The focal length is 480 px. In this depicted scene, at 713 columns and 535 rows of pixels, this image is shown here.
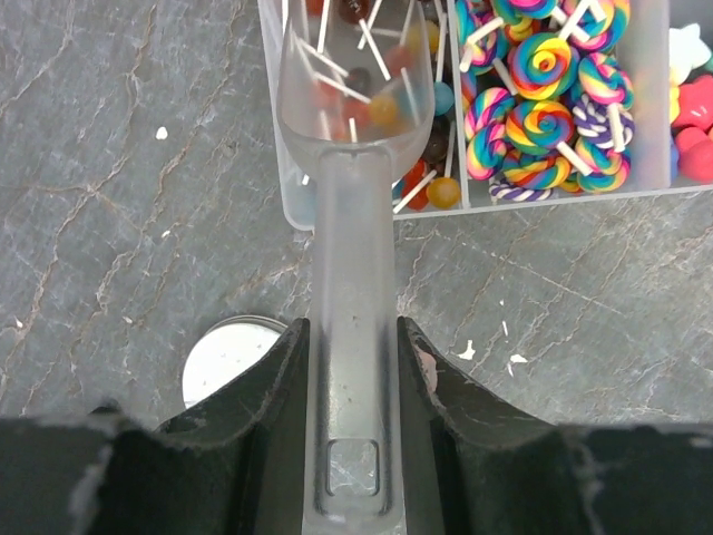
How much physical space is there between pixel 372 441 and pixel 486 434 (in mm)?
61

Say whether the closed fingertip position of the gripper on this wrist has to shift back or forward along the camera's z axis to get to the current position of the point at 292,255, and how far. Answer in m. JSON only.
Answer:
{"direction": "forward", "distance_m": 0.112}

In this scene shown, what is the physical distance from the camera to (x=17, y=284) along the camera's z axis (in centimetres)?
30.1

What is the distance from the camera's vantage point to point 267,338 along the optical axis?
0.848 ft

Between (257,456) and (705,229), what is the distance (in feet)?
0.78

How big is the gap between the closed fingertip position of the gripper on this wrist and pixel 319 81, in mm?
79

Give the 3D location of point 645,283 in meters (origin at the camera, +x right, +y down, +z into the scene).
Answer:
(0.137, 0.008, 0.226)

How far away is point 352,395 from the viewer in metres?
0.13

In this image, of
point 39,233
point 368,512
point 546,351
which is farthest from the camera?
point 39,233

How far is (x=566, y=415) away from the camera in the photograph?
0.24 meters

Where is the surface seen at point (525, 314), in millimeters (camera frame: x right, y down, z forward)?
(84, 24, 240)

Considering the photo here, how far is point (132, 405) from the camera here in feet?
0.97

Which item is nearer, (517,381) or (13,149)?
(517,381)

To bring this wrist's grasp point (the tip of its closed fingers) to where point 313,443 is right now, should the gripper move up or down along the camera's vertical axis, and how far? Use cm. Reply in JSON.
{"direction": "down", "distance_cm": 2.6}

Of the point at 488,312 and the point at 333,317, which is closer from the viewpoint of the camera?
the point at 333,317

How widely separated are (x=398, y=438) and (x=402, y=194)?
0.411 feet

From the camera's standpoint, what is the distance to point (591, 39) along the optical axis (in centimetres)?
18.4

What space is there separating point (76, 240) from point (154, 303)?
0.202 feet

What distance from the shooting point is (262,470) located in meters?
0.06

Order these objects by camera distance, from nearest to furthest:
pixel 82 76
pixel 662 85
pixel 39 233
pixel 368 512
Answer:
pixel 368 512 < pixel 662 85 < pixel 82 76 < pixel 39 233

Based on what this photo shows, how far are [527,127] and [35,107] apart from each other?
272 mm

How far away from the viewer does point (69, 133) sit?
0.28 meters

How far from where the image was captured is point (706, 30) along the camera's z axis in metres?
0.20

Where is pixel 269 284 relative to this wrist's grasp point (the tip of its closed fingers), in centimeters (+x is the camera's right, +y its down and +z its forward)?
(-4.7, -1.0, 11.7)

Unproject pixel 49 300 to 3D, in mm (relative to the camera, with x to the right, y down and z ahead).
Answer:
(-190, 20, 298)

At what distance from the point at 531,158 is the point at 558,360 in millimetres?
104

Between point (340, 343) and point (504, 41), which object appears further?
point (504, 41)
